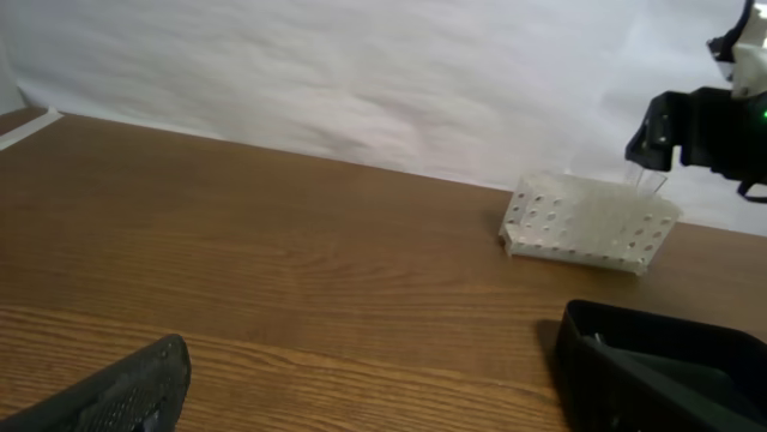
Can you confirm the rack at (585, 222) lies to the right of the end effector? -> yes
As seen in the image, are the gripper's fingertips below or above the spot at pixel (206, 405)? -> above
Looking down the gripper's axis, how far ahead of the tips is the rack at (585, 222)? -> 35.3 centimeters
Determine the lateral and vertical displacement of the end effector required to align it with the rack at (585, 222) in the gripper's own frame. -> right 22.7 centimeters, then down 13.8 centimeters
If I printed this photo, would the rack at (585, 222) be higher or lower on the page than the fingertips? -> higher
